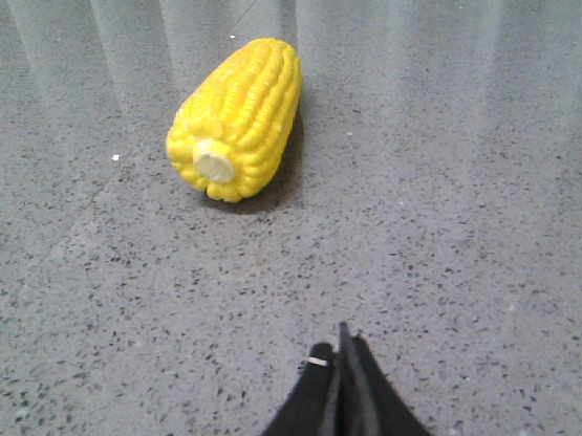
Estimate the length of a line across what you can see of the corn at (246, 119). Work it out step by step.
True size: about 4.9 cm
Endpoints: (199, 86), (284, 146)
Size in pixels = sqrt((284 - 199)^2 + (146 - 86)^2) = 104 px
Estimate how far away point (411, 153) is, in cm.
29.0
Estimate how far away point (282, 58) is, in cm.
29.8
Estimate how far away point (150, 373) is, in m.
0.17
